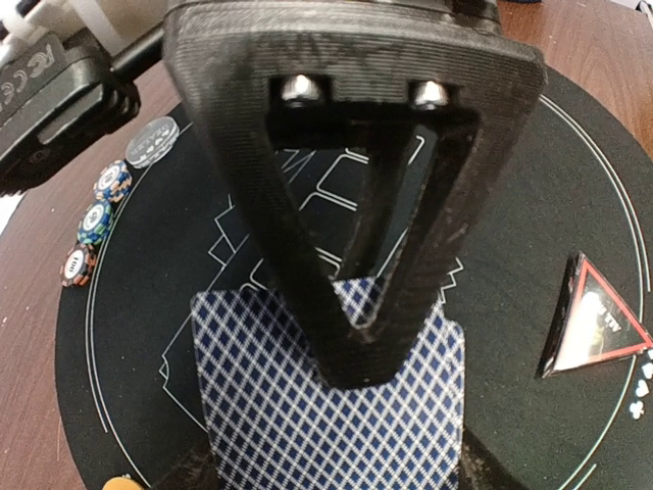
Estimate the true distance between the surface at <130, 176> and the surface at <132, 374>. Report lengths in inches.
7.2 inches.

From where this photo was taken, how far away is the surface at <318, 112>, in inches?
2.1 inches.

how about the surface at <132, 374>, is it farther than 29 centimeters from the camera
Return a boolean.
False

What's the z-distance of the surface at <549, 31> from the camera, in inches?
10.4 inches.

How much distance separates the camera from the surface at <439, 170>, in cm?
6.3 centimeters.

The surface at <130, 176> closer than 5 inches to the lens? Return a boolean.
False

